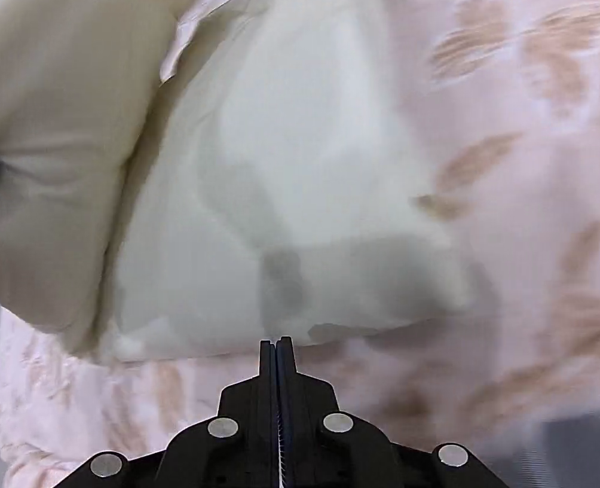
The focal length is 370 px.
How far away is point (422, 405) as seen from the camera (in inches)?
5.42

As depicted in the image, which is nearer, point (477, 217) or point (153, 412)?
point (477, 217)

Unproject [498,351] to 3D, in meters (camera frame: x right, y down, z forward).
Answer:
(0.079, 0.041, 0.127)

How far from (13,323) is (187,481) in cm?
66.3

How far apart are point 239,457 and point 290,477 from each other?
0.012 m

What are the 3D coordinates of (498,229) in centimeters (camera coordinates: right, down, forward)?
(8.2, -0.7, 13.8)

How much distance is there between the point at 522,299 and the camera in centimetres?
12.7

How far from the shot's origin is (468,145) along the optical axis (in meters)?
0.157

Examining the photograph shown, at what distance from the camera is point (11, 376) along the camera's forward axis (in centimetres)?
43.9

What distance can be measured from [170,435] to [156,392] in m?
0.033

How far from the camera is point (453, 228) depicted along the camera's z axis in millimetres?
152

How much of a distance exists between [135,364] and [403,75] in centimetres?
27.0

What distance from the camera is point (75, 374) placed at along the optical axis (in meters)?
0.305

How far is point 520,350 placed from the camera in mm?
122

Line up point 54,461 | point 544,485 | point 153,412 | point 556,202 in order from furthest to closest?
point 54,461 → point 153,412 → point 556,202 → point 544,485

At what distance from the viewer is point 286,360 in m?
0.105

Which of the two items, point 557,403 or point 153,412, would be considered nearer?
point 557,403

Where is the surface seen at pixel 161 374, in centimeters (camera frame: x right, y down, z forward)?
(-9.5, 9.0, 23.2)

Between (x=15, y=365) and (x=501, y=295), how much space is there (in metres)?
0.636

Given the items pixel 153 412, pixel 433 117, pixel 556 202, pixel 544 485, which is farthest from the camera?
pixel 153 412

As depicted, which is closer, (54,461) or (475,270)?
(475,270)

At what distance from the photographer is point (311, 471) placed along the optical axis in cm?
6.7

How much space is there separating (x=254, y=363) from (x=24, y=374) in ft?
1.443
